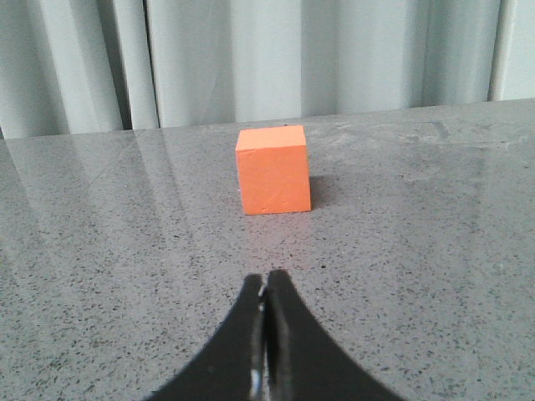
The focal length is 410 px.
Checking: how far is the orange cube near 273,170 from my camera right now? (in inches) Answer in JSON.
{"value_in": 13.5}
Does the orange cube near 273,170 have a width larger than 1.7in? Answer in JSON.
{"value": true}
